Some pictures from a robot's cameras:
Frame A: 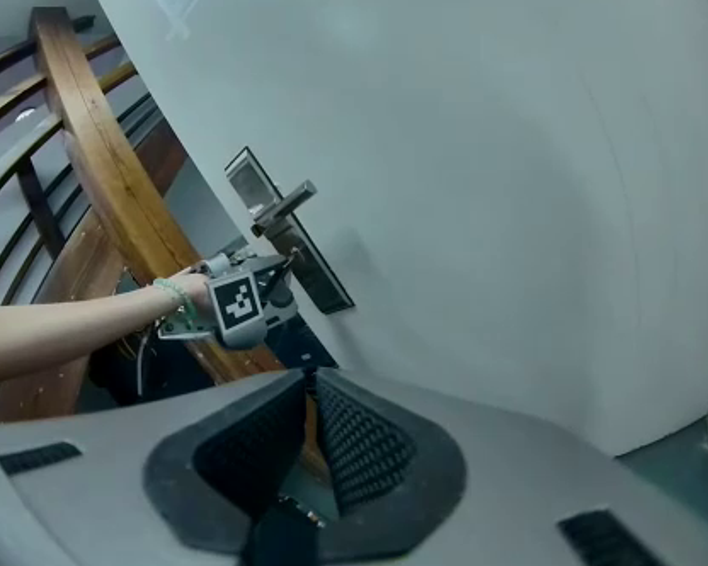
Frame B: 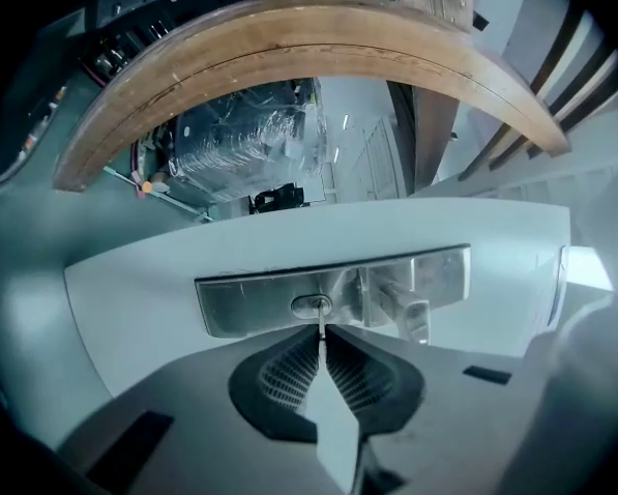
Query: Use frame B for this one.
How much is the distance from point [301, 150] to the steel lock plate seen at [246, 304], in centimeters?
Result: 78.8
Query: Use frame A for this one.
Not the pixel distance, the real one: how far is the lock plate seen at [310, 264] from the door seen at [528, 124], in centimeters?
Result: 38.5
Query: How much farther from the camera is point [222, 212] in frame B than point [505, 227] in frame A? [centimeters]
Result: 127.5
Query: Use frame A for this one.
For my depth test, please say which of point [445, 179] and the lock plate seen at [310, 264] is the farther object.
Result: lock plate seen at [310, 264]
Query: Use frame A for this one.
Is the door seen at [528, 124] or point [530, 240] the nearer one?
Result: door seen at [528, 124]
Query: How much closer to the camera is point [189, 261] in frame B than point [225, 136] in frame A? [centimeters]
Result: 20.4
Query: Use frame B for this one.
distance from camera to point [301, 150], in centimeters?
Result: 71.8
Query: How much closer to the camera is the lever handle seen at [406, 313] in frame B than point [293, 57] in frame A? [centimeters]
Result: 16.3
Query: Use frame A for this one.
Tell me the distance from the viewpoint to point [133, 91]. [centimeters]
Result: 158.4
